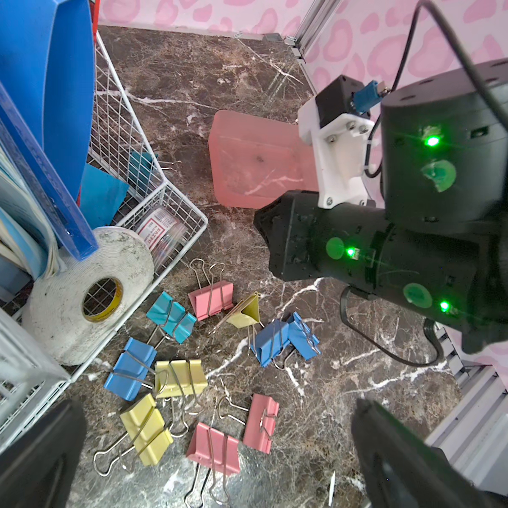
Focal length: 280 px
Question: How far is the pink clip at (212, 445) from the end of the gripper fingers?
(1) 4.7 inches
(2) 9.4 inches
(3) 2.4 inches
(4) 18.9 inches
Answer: (2)

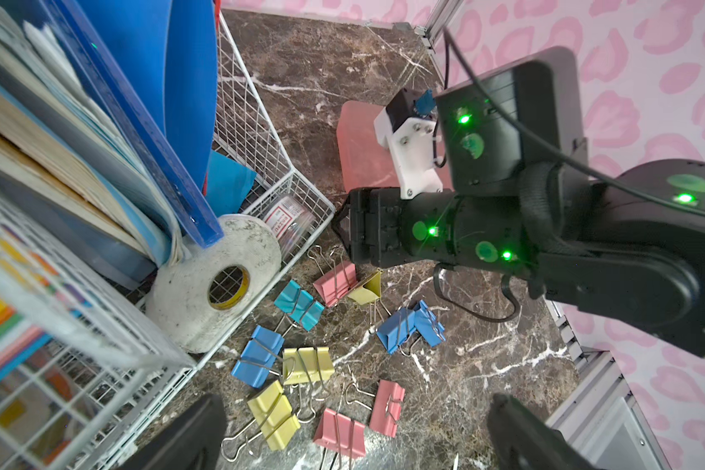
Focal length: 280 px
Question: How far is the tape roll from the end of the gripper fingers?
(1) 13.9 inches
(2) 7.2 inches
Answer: (2)

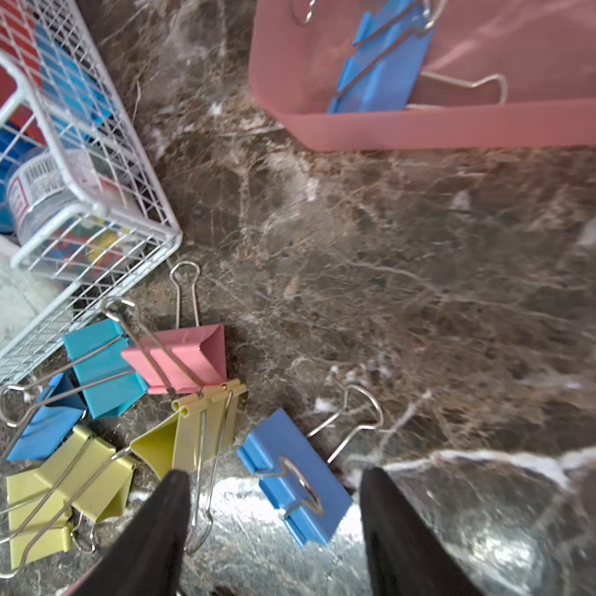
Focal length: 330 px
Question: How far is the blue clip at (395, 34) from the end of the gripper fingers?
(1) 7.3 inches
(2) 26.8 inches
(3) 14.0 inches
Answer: (1)

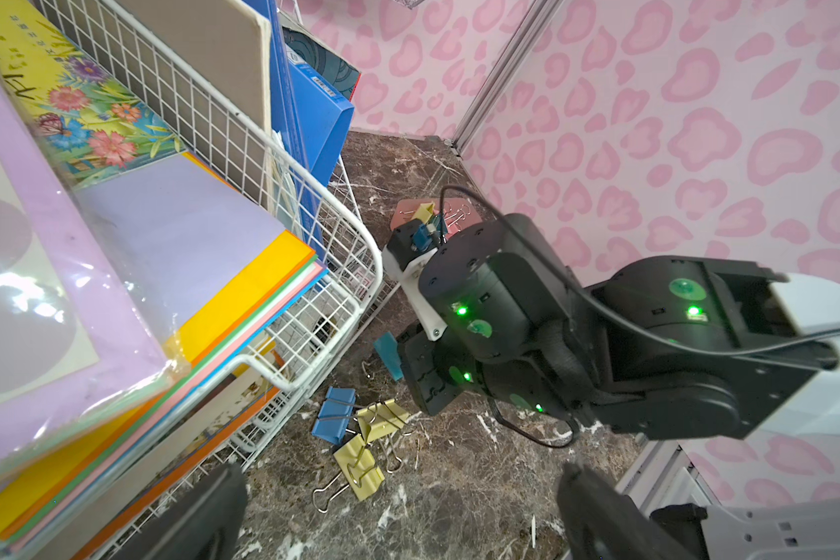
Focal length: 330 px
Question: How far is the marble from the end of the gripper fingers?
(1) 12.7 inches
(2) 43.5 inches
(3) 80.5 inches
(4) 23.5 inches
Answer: (1)

